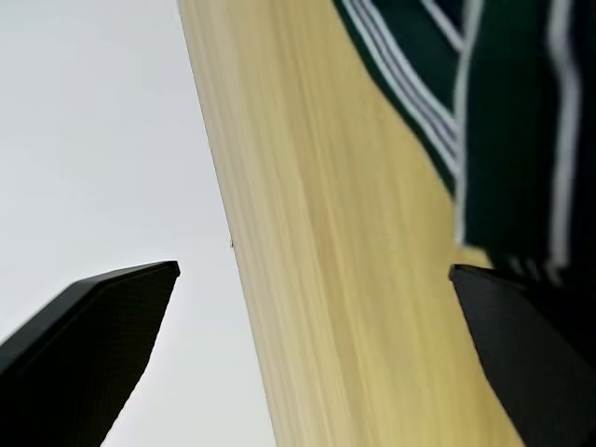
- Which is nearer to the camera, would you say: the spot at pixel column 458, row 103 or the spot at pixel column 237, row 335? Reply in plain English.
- The spot at pixel column 458, row 103.
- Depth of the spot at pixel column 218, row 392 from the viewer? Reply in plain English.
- It's 564 millimetres away.
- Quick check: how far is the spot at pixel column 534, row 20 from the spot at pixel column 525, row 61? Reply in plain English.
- That's roughly 10 millimetres.
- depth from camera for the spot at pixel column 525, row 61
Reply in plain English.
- It's 77 millimetres away.
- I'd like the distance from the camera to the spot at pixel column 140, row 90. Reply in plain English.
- About 486 millimetres.
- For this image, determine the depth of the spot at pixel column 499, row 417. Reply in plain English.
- About 111 millimetres.
